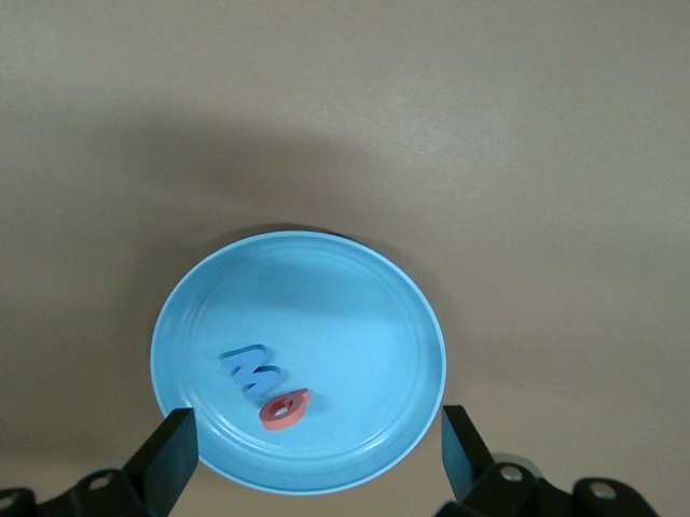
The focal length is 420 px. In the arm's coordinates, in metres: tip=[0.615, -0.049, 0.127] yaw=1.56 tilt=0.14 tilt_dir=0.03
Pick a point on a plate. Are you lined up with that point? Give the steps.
Plate: pixel (356, 312)
Going straight down, the gripper lands at: (328, 301)
Offset right in the picture: about 0.018 m
Offset up in the picture: about -0.009 m
Picture right, in the arm's axes = (cos(yaw), sin(yaw)) = (cos(1.56), sin(1.56)) = (0.011, 1.000)
Picture up, in the arm's axes = (-sin(yaw), cos(yaw)) = (-1.000, 0.011)
Move = offset right * picture right + offset up * picture up = 0.018 * (0.011, 1.000) + (-0.009) * (-1.000, 0.011) = (0.009, 0.018) m
New position = tip + move = (0.615, -0.049) + (0.009, 0.018) = (0.624, -0.031) m
Distance to move = sqrt(0.009^2 + 0.018^2) = 0.02012 m
Lined up (within 0.02 m)? 0.02012 >= 0.02, so no
